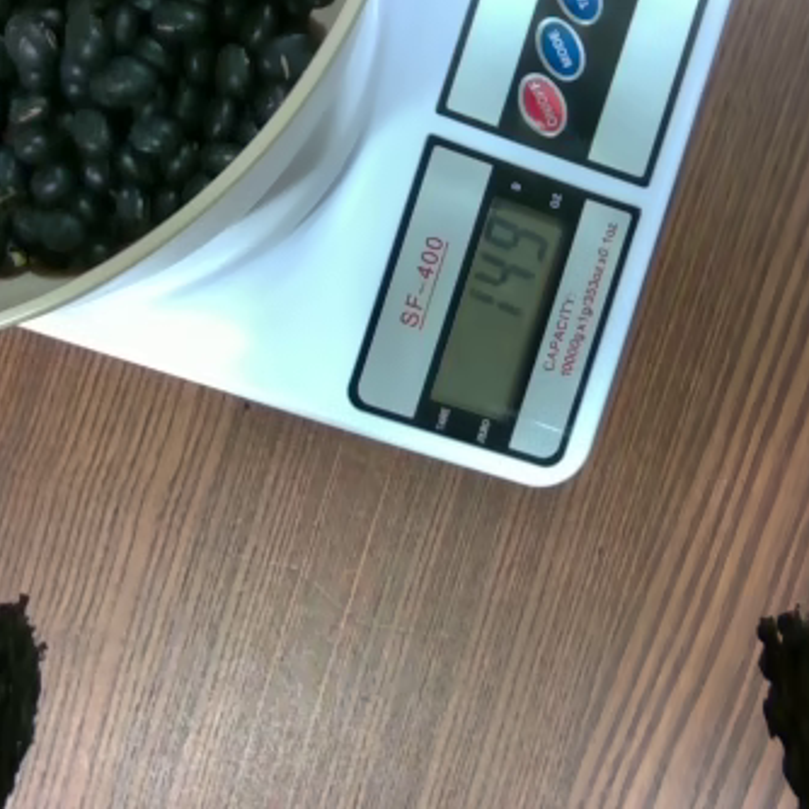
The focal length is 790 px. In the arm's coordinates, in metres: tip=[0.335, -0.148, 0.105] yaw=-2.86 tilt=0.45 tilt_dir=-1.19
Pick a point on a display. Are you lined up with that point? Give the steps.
Display: pixel (497, 328)
Going straight down, the gripper lands at: (437, 499)
Gap right in the image ~ 0.015 m
Gap up in the image ~ 0.045 m
Image right, in the arm's axes = (cos(yaw), sin(yaw)) = (cos(-2.86), sin(-2.86)) = (-0.961, -0.278)
Image up, in the arm's axes = (-sin(yaw), cos(yaw)) = (0.278, -0.961)
Move = gap right * image right + gap up * image up = 0.015 * (-0.961, -0.278) + 0.045 * (0.278, -0.961) = (-0.002, -0.047) m
Goal = tip + move = (0.335, -0.148) + (-0.002, -0.047) = (0.333, -0.195) m
Length of the move = sqrt((-0.002)**2 + (-0.047)**2) = 0.047 m
Lined up (within 0.02 m)? 0.047 >= 0.02, so no
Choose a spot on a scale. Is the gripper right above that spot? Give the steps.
Scale: pixel (405, 308)
Going straight down, the gripper lands at: (437, 499)
Gap right in the image ~ -0.008 m
Gap up in the image ~ 0.049 m
Image right, in the arm's axes = (cos(yaw), sin(yaw)) = (cos(-2.86), sin(-2.86)) = (-0.961, -0.278)
Image up, in the arm's axes = (-sin(yaw), cos(yaw)) = (0.278, -0.961)
Move = gap right * image right + gap up * image up = -0.008 * (-0.961, -0.278) + 0.049 * (0.278, -0.961) = (0.021, -0.045) m
Goal = tip + move = (0.335, -0.148) + (0.021, -0.045) = (0.356, -0.193) m
Length of the move = sqrt(0.021**2 + (-0.045)**2) = 0.050 m
Lined up (within 0.02 m)? 0.050 >= 0.02, so no
